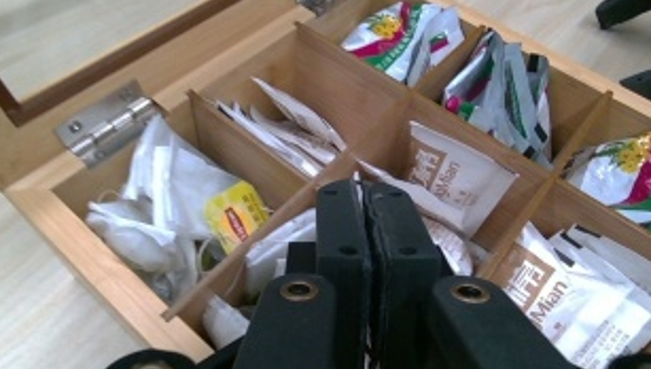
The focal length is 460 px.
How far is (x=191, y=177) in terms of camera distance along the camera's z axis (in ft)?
0.60

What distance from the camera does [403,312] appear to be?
8.2 centimetres

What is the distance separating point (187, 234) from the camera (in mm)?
165

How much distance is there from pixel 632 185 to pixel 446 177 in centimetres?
8.1

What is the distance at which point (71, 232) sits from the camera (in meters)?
0.16

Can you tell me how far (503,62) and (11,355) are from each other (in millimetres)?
269

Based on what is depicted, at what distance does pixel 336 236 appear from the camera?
0.293ft

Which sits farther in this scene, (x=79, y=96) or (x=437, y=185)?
(x=437, y=185)

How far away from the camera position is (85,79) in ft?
0.59

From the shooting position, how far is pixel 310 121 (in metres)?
0.23

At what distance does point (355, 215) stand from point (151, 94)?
0.14 m

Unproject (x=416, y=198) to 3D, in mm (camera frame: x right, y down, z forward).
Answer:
(38, 6, 191)

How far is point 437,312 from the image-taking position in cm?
7.2

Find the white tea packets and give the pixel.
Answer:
[283, 247]

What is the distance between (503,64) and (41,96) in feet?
0.67

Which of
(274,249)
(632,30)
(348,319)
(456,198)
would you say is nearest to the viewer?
(348,319)

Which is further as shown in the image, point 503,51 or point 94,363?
point 503,51

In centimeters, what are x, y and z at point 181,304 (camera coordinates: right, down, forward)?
(-4.6, 3.9, 14.6)
